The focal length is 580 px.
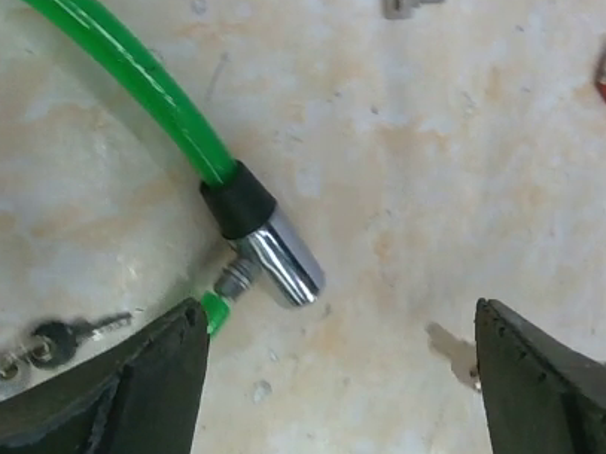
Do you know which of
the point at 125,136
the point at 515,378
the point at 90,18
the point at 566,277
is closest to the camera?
the point at 515,378

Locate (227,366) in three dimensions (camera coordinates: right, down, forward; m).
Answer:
(-0.028, 0.052, 0.218)

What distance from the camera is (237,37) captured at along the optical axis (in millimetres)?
202

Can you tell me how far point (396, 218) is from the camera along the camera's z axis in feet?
0.880

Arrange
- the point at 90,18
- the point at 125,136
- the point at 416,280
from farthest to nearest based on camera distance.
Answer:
1. the point at 416,280
2. the point at 125,136
3. the point at 90,18

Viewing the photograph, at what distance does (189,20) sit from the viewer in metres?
0.190

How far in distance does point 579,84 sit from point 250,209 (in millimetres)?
276

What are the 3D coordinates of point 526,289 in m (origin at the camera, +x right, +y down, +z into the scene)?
(0.140, 0.039, 0.356)

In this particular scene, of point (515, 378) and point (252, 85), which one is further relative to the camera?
point (252, 85)

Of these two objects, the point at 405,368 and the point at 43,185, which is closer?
the point at 43,185

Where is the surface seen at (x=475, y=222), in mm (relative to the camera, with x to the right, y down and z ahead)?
(94, -2, 310)

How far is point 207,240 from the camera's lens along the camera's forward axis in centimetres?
20.6

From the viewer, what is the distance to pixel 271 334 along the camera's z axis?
0.230 meters

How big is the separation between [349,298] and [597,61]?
256mm

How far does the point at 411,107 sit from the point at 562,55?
14.3 centimetres

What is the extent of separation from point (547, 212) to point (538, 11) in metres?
0.121

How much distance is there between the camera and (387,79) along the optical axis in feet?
0.825

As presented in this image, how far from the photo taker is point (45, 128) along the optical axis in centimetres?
16.8

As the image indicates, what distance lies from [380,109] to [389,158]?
2.2 centimetres

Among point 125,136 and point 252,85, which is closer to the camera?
point 125,136

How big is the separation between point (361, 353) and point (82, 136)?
0.154 m

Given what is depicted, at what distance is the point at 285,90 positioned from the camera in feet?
0.714

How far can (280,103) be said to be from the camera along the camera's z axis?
218 millimetres
